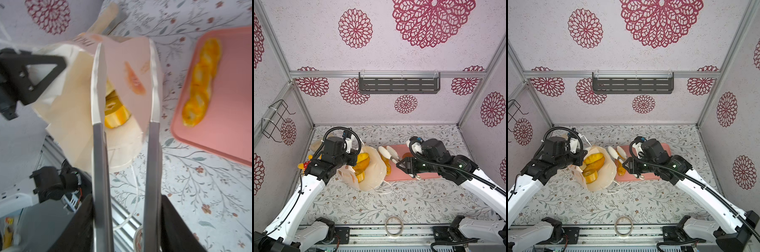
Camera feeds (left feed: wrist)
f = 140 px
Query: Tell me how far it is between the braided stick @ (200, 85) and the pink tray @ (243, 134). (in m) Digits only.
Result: 0.128
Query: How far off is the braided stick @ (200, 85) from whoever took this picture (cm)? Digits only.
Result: 31.9
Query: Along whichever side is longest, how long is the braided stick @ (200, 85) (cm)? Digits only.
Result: 19.7
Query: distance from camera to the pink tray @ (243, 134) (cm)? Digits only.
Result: 28.3
